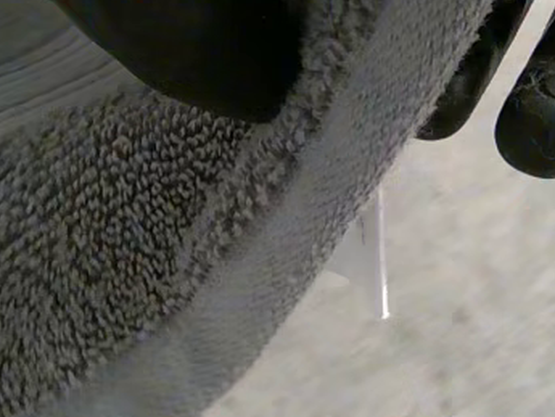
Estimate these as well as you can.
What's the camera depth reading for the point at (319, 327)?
509 millimetres.
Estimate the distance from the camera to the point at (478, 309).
521 millimetres.
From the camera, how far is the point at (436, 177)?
519 millimetres.
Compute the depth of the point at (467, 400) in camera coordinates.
518 millimetres.
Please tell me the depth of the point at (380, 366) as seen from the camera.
512 millimetres.
